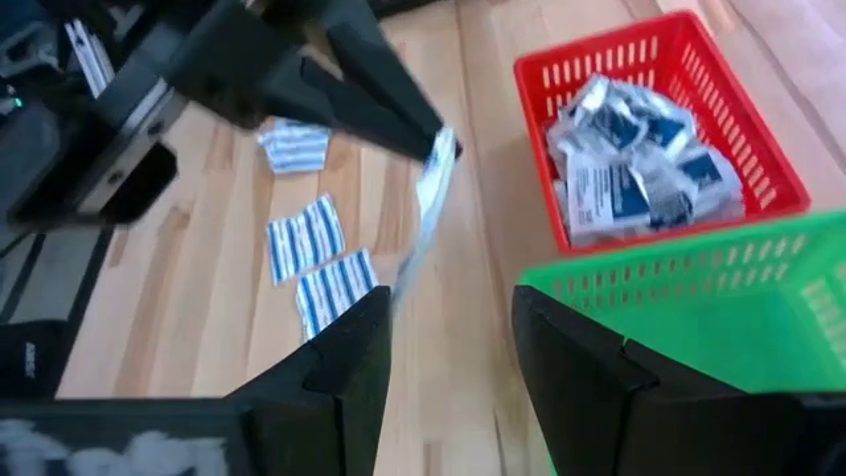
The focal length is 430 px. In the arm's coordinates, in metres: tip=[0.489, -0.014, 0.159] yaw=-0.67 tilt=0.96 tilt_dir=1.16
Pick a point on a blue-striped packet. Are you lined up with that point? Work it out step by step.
Blue-striped packet: pixel (304, 236)
Where the gripper would land, going straight down: (542, 413)
Error right in the picture ≈ -0.168 m
Error up in the picture ≈ 0.144 m
Picture right, in the arm's axes = (cos(yaw), sin(yaw)) = (cos(-0.67), sin(-0.67)) = (0.784, -0.621)
Picture up, in the arm's axes = (-sin(yaw), cos(yaw)) = (0.621, 0.784)
Move = error right · picture right + error up · picture up = -0.168 · (0.784, -0.621) + 0.144 · (0.621, 0.784) = (-0.042, 0.217) m
Goal = tip + move = (0.489, -0.014) + (-0.042, 0.217) = (0.447, 0.203) m
Distance to move = √((-0.042)² + 0.217²) = 0.221 m
Lined up (within 0.02 m)? 0.221 ≥ 0.02, so no
